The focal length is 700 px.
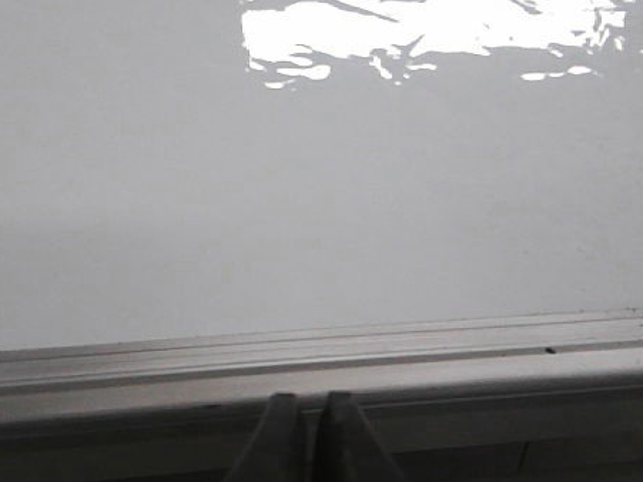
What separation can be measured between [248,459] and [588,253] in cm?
13.9

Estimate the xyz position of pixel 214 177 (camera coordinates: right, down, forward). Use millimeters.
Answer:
(-29, -17, 190)

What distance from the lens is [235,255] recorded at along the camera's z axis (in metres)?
0.187

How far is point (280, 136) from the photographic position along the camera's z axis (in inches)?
7.61

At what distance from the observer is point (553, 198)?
0.653ft

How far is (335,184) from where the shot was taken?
0.193 meters

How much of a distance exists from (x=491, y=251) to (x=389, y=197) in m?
0.032

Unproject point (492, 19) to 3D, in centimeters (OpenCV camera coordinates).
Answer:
(5.0, -6.4, 20.6)

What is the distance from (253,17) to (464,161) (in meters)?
0.072

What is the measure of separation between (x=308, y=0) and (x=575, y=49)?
0.079 metres

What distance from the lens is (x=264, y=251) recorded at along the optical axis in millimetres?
188

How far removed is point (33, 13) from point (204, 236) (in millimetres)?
77

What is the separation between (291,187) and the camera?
0.191 meters

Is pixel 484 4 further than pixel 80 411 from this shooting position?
Yes

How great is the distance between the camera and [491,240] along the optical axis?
195 mm

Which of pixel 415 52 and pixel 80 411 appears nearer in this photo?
pixel 80 411

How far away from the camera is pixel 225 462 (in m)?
0.186

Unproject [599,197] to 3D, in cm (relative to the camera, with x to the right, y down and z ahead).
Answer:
(7.9, -1.2, 20.1)

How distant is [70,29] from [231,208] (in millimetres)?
66

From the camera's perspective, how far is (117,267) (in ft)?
0.604
